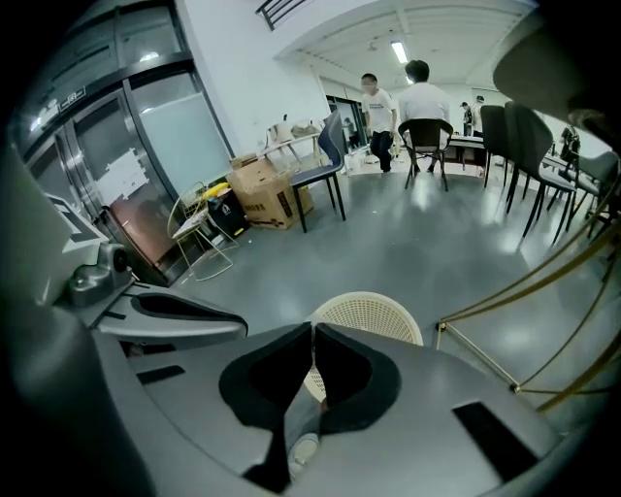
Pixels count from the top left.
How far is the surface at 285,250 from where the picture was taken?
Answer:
116.3 centimeters
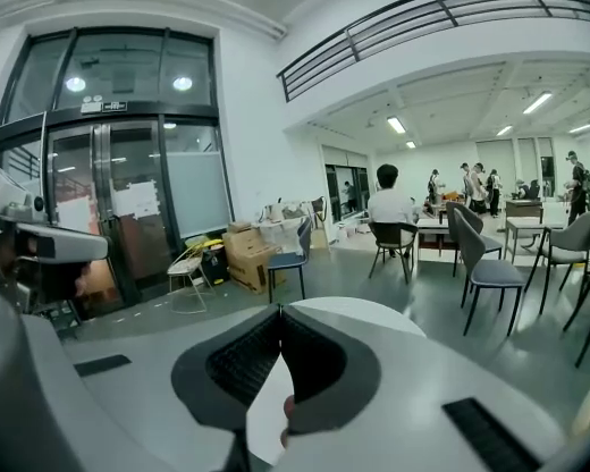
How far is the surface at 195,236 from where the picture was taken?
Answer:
238.6 centimeters
